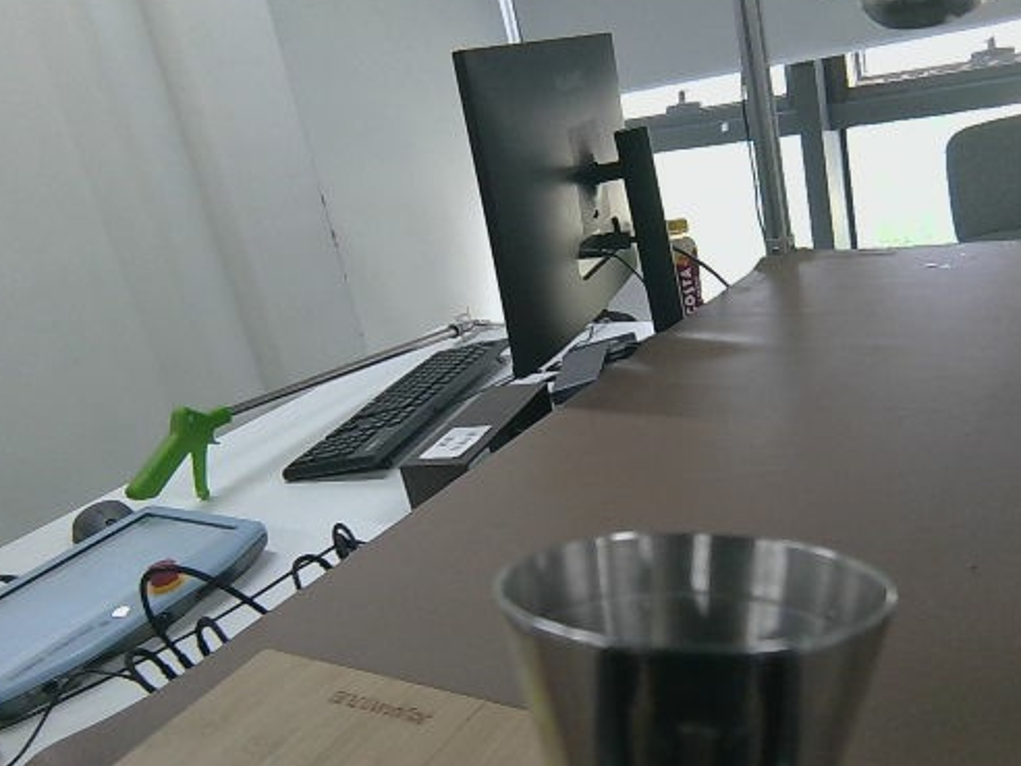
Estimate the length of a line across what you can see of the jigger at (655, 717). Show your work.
Real span ≈ 6.1 cm
Endpoints: (534, 717), (853, 717)
Span in pixels = 853 - 534 = 319 px
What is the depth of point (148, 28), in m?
2.308
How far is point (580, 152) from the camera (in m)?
1.135
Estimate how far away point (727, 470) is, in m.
0.754
